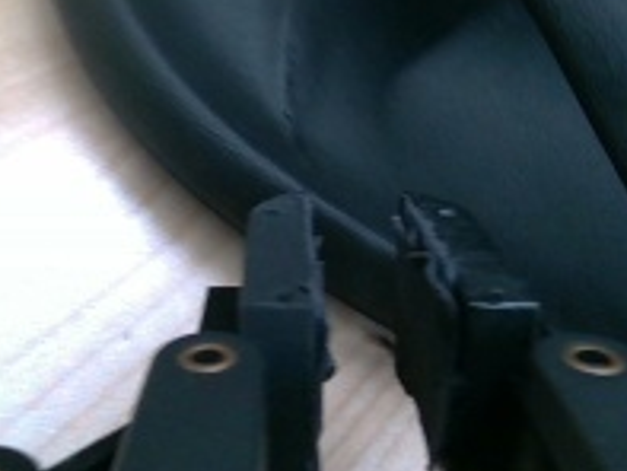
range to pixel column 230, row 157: 0.114 m
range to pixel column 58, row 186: 0.128 m
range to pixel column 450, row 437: 0.080 m
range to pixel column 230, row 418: 0.064 m
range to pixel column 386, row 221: 0.125 m
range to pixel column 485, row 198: 0.149 m
